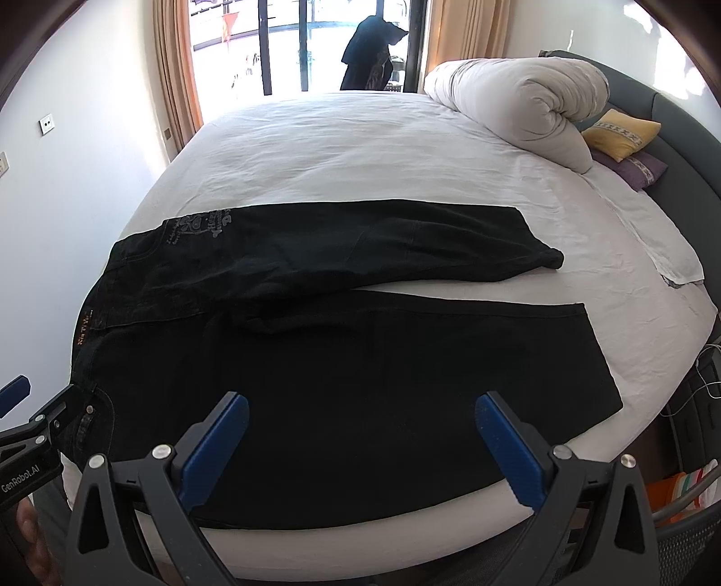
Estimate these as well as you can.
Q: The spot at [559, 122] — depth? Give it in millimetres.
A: 647
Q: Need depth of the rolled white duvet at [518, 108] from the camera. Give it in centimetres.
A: 66.4
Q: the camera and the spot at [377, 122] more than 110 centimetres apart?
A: No.
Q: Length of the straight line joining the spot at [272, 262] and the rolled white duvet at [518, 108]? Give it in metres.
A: 1.013
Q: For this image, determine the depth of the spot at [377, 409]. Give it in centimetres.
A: 21.5
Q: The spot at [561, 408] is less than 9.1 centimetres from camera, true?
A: No.
